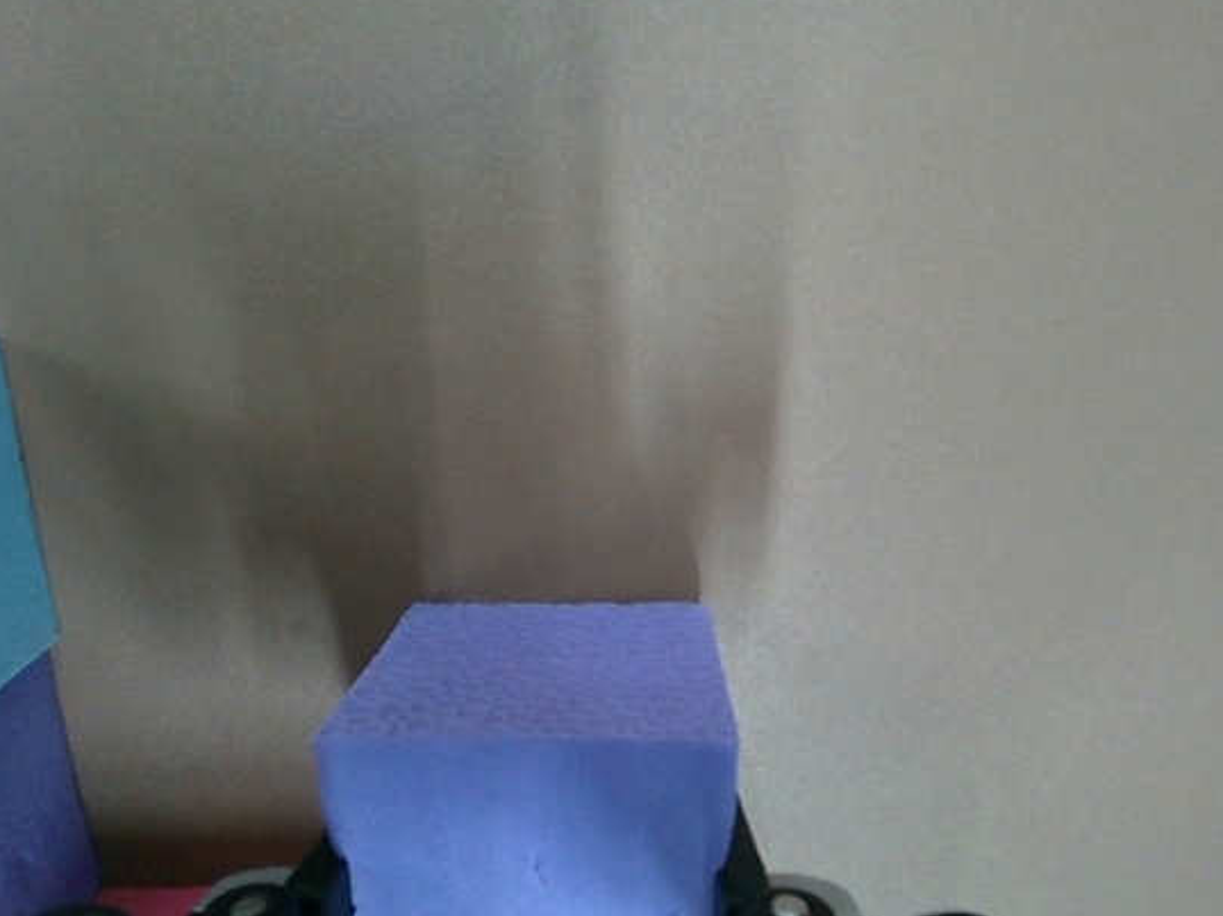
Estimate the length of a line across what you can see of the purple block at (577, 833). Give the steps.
Actual size: about 5.6 cm
Edges: (330, 833), (728, 833)
Apparent size = 728 - 330 = 398 px
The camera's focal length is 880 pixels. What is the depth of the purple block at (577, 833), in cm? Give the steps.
Distance from the camera = focal length * actual size / apparent size = 880 * 5.6 / 398 = 12.4 cm
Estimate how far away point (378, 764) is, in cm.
12.0
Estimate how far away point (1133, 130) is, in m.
0.155
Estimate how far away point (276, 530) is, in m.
0.168
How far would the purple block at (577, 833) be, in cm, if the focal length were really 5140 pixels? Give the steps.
Distance from the camera = focal length * actual size / apparent size = 5140 * 5.6 / 398 = 72.3 cm
